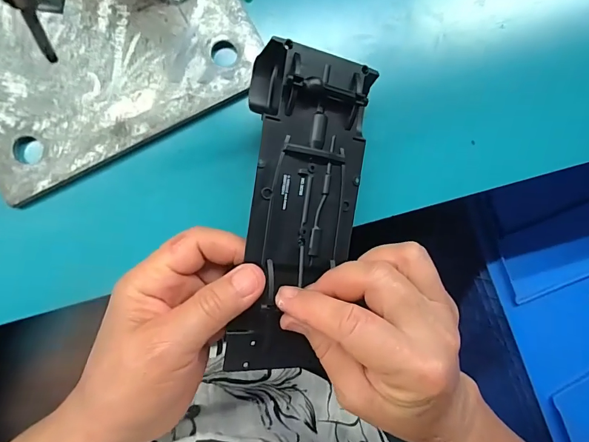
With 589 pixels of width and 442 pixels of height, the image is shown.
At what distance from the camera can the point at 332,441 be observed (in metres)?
0.353

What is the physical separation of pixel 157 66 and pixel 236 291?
0.542 ft

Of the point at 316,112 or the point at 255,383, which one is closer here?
the point at 316,112

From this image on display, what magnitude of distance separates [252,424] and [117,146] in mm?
226

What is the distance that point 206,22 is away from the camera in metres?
0.270

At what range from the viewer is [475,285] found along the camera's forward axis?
1.631ft

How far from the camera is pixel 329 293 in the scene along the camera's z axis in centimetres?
21.3

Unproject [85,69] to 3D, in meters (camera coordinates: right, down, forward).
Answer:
(-0.138, -0.100, 0.266)

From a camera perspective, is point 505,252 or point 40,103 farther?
point 505,252

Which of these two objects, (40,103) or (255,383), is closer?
(40,103)

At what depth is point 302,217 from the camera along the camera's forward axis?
9.23 inches

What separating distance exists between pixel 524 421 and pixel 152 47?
0.605 metres

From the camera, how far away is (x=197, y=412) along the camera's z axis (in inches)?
12.29

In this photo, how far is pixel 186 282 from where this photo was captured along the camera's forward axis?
0.225 metres

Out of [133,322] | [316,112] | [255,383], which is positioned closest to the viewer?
[133,322]

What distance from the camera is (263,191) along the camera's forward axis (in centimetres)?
22.3

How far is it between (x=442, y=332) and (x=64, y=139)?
262 millimetres

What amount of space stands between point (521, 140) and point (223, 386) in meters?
0.355

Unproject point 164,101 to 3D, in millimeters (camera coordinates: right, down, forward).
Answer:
(-87, -80, 266)

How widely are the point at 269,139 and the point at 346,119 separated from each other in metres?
0.051

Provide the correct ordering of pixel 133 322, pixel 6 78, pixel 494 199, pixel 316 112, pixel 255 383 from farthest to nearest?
pixel 494 199 > pixel 255 383 > pixel 6 78 > pixel 316 112 > pixel 133 322

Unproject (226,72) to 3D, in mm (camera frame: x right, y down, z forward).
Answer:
(-46, -102, 270)

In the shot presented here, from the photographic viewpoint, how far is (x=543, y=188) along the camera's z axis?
1.430 feet
